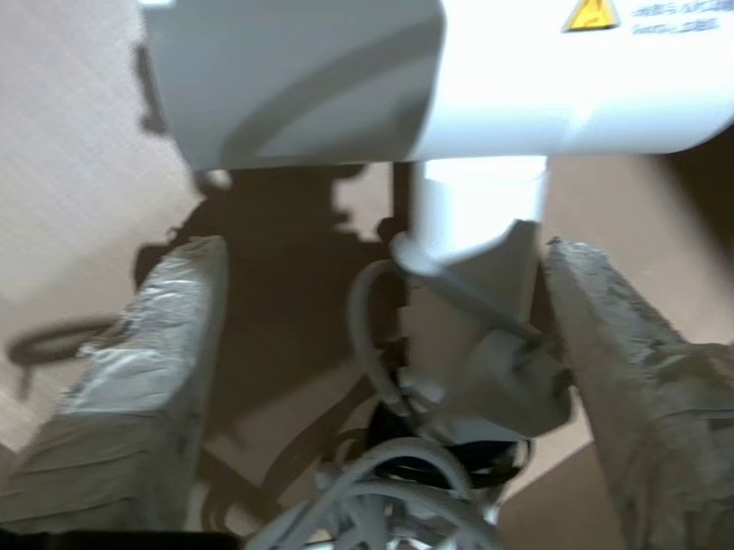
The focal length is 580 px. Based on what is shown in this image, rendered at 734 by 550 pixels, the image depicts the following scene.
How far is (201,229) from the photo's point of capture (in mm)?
173

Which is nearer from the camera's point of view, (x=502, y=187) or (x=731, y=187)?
(x=502, y=187)

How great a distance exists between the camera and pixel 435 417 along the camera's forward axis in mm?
145

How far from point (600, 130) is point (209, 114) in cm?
7.7

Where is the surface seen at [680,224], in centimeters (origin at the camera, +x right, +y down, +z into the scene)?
(10.7, -1.7, 20.0)

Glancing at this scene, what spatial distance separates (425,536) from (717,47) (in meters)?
0.13

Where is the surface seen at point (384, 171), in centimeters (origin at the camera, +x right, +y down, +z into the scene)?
(0.5, -3.1, 17.2)

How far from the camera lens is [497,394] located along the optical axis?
13.1 cm

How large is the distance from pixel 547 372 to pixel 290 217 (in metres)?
0.09

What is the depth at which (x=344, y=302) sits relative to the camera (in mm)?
187

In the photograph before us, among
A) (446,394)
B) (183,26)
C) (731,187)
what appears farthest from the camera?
(731,187)

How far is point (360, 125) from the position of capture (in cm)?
11.1

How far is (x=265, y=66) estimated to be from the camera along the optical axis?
0.338ft

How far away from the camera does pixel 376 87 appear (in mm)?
106

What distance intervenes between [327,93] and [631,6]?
55 millimetres

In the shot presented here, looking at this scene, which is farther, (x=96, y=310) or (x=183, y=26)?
(x=96, y=310)

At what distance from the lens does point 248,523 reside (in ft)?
0.72

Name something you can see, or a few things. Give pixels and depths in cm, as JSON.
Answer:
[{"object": "yellow triangle label", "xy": [591, 7], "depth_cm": 10.3}]
